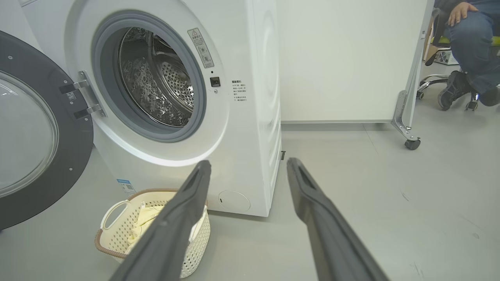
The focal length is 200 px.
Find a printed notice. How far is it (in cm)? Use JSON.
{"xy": [238, 86], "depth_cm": 41.6}
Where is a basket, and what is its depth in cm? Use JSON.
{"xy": [111, 242], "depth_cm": 53.2}
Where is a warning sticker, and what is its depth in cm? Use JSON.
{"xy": [195, 35], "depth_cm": 39.8}
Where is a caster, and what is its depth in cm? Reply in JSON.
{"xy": [412, 144], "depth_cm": 85.5}
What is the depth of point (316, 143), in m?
1.004
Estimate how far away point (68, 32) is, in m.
0.438
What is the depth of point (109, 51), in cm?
49.0
